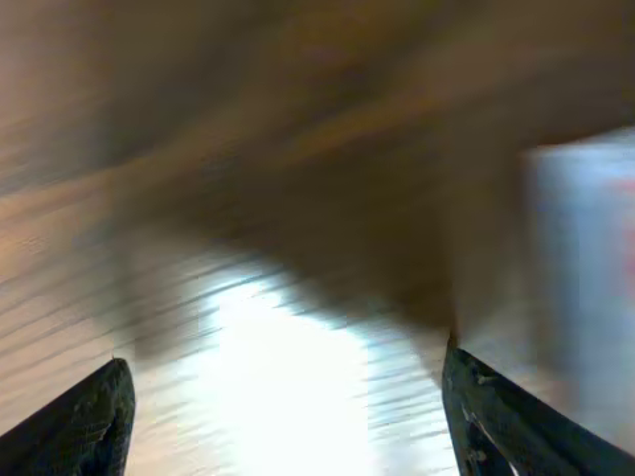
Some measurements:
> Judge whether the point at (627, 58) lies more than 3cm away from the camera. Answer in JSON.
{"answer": true}
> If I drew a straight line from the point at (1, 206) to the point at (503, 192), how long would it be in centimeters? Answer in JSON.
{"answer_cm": 10.3}
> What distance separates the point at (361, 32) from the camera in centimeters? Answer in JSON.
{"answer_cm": 7.5}
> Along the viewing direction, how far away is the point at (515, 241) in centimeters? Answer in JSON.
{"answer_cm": 8.9}
